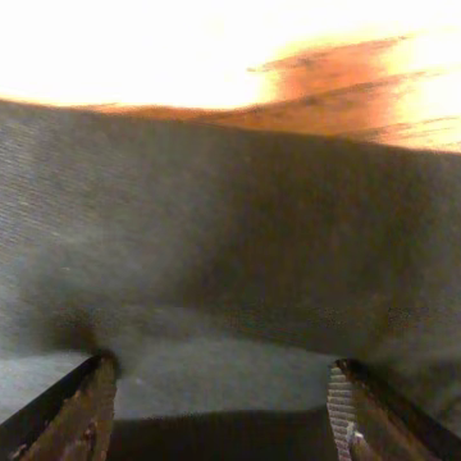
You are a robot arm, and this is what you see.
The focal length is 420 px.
Checking alignment with the dark fabric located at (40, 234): does the arm go left or right?
left
In the wrist camera, up or down from the end effector centerline, how far is the dark fabric? (Unit: mm) Roughly is fine. Digits only. Count down as positive.
-37
